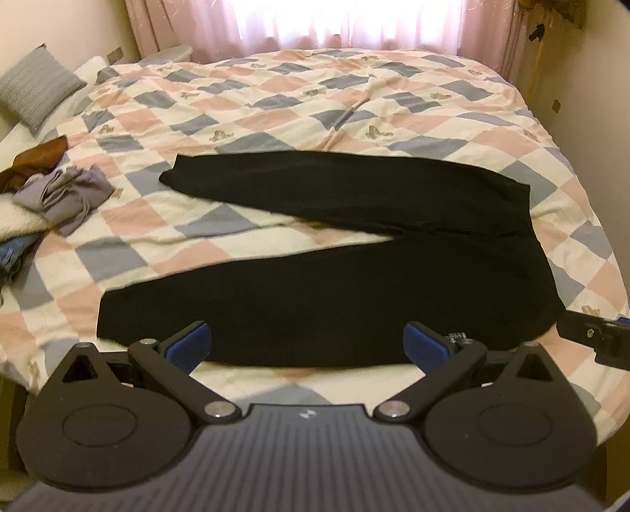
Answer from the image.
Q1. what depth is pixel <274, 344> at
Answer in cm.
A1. Estimated at 45.1 cm.

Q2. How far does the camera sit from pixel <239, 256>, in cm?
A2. 55.6 cm or so.

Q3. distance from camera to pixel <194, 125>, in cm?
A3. The depth is 83.2 cm.

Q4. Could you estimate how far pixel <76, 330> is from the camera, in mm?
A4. That's 468 mm.

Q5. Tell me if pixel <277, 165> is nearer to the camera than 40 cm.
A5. no

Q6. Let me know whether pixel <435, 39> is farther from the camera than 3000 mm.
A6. no

